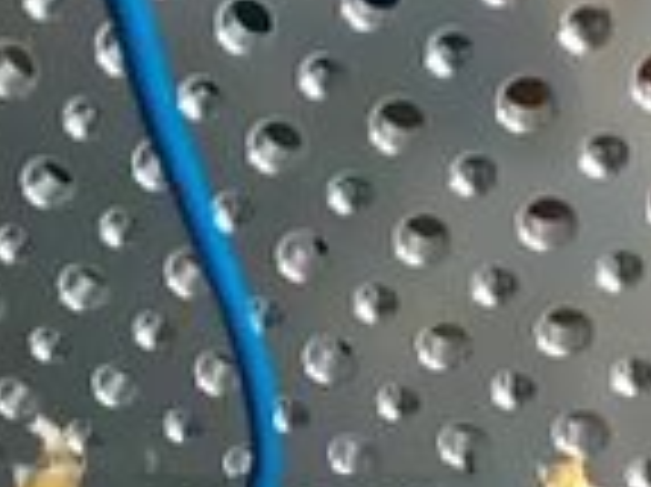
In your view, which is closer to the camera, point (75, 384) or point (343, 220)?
point (343, 220)

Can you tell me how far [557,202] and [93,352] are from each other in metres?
0.085

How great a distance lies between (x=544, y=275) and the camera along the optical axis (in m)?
0.224

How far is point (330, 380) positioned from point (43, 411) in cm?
5.4

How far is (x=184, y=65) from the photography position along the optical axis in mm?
217

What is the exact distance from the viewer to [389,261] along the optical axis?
0.744ft

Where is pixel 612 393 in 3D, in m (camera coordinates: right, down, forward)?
(0.048, 0.025, 0.231)

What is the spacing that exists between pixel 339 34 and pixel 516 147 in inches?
1.29

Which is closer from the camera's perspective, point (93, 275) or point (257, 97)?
point (257, 97)

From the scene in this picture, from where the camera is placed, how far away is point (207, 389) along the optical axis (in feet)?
0.797

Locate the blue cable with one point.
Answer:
(161,134)

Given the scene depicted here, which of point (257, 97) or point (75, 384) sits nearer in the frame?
point (257, 97)

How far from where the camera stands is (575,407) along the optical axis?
234 millimetres

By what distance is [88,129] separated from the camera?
22.6 centimetres

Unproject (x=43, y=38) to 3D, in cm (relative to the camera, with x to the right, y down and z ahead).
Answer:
(-4.5, -3.2, 21.8)

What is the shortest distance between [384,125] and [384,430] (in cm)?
5.6

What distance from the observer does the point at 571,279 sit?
0.733 feet

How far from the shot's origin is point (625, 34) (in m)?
0.205
